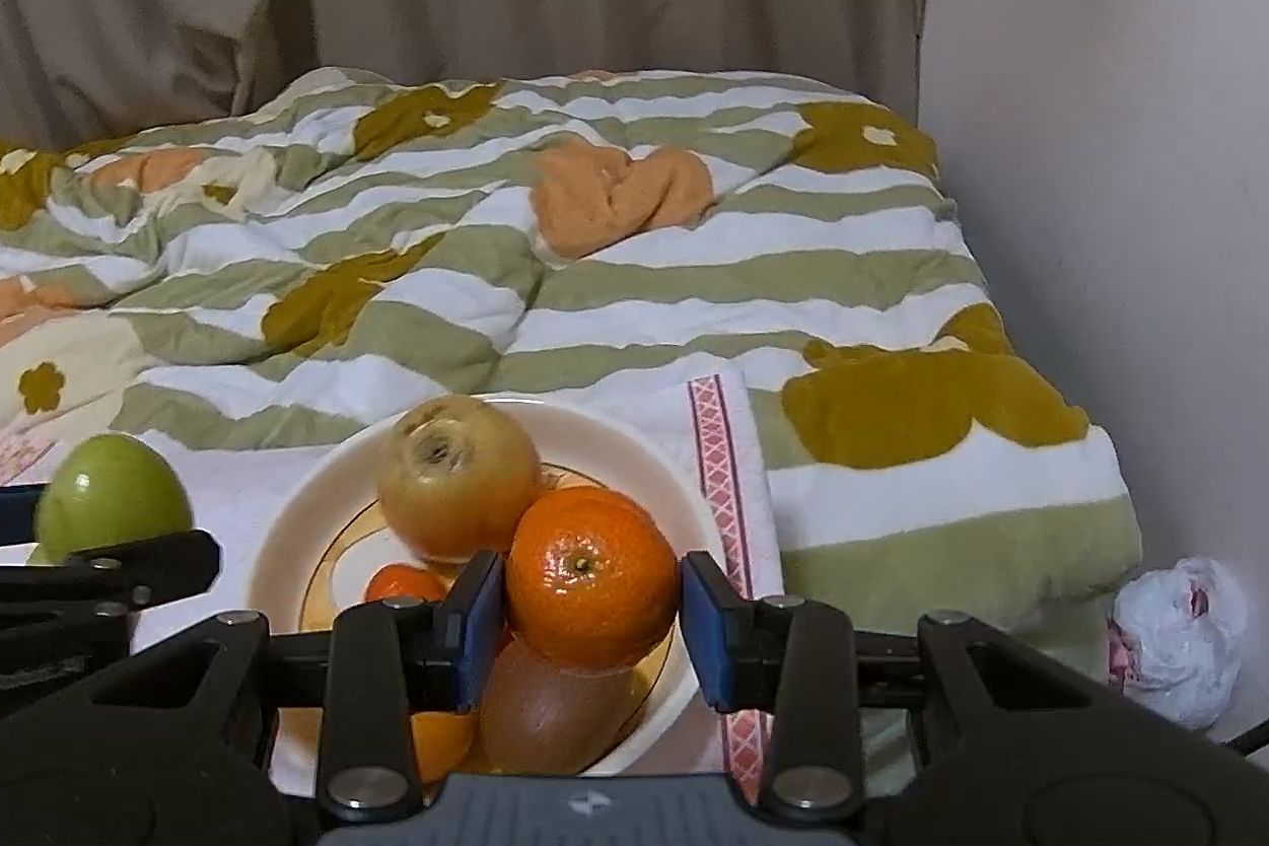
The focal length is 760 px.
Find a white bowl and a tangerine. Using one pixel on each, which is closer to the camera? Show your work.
White bowl: pixel (602, 448), depth ≈ 34.1 cm
Tangerine: pixel (589, 581), depth ≈ 12.9 cm
Depths: 12.9 < 34.1
Closer to the camera: tangerine
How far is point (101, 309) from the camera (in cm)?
78.5
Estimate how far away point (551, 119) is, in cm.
102.4
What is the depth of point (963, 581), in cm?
42.4
